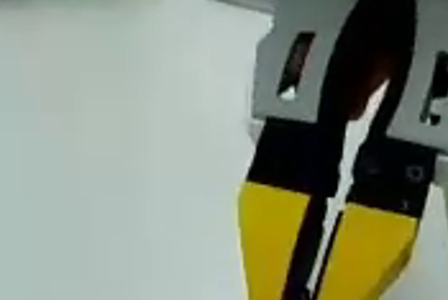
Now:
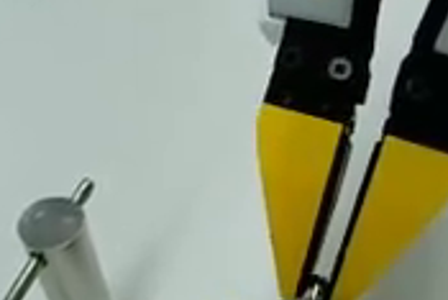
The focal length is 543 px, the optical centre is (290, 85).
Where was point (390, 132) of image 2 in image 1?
moved
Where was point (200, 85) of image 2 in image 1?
[105, 231]
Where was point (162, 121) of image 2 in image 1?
[65, 263]
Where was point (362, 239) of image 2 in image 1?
moved
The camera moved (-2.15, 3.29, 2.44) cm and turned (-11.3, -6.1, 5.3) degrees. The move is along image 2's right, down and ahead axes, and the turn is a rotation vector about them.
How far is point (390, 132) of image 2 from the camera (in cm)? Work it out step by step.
Same point in image 1: it moved, so can't triangulate
Estimated depth ≈ 12.3 cm
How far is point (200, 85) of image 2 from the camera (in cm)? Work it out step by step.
Same point in image 1: (105, 231)
Lens distortion: too large to triangulate
Estimated depth ≈ 30.1 cm
